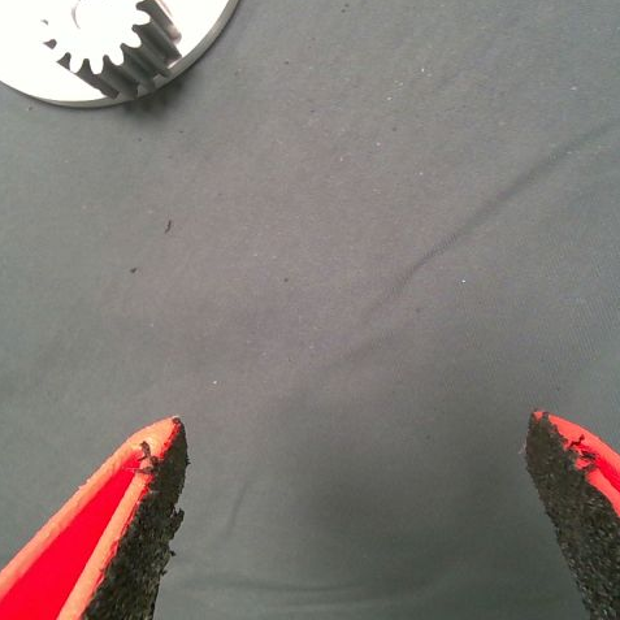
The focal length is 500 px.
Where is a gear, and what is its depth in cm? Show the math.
Position in the image: (117, 42)
Opposite edges: (50, 47), (176, 47)
Apparent span = 176 - 50 = 126 px
Physical span ≈ 4.7 cm
Distance from the camera = focal length * physical span / apparent span = 500 * 4.7 / 126 = 18.7 cm
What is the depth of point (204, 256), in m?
0.20
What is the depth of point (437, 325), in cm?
18.8
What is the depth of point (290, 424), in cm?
19.7
